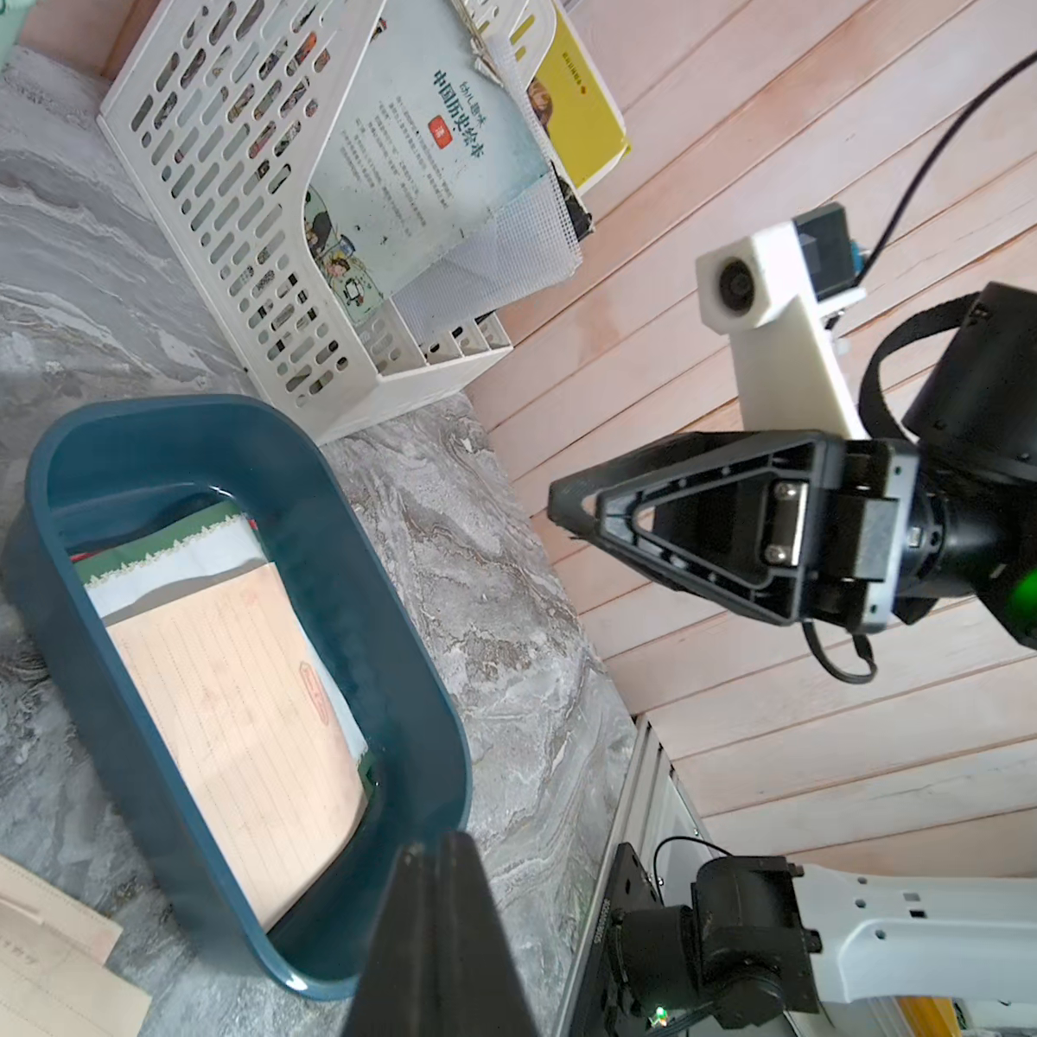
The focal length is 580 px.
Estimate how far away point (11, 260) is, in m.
0.304
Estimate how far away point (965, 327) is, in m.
0.234
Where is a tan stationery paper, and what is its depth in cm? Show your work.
Location: (212, 653)
Opposite edges: (190, 596), (325, 866)
Apparent span = √((325 - 190)² + (866 - 596)²) = 302 px
Real span ≈ 14.4 cm
Depth = focal length · real span / apparent span = 580 · 14.4 / 302 = 27.7 cm
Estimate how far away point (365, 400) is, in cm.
37.8
